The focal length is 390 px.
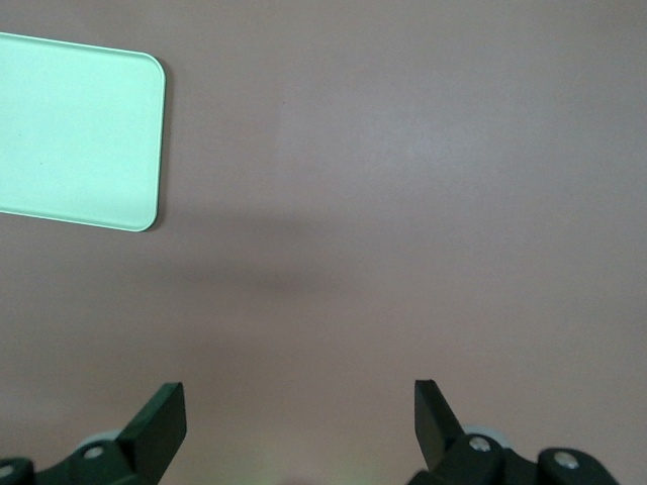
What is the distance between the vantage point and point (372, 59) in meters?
0.557

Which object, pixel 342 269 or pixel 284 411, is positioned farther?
pixel 284 411

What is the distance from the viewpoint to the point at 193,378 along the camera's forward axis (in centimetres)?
65.9

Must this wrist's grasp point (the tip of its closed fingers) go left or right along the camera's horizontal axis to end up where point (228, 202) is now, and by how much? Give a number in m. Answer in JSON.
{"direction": "left", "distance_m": 0.139}

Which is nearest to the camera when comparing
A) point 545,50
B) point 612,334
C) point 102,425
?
point 545,50

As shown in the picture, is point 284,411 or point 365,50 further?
point 284,411

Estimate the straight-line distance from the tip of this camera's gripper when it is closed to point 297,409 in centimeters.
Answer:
54.3

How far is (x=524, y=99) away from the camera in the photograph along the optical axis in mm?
556

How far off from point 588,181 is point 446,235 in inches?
8.68

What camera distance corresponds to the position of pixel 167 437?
132 mm

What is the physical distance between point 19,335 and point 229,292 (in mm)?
379

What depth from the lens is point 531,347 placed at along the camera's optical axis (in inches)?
24.38

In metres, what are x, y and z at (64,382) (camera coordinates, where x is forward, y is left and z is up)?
(0.673, 0.455, -0.240)

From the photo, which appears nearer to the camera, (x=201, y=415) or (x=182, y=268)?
(x=182, y=268)

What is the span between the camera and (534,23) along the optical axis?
53.8 cm

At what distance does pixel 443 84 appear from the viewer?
55.8 cm

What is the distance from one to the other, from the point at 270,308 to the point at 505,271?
373mm

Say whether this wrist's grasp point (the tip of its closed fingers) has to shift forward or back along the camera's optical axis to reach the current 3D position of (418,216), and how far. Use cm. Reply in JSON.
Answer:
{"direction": "forward", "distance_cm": 42.9}

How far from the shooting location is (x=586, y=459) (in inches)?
3.70

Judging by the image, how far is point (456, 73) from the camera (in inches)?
21.84

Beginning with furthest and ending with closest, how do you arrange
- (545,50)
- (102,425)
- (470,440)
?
1. (102,425)
2. (545,50)
3. (470,440)

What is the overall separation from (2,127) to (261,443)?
654 mm

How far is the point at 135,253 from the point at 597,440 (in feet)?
2.679

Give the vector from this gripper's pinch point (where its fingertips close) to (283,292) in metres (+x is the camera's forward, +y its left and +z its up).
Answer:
(0.460, 0.057, -0.017)

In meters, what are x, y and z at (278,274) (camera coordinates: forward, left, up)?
(0.619, 0.075, -0.048)

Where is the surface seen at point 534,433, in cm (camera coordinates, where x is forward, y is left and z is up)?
(64.5, -34.7, -31.6)

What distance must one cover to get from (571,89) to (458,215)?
0.771 feet
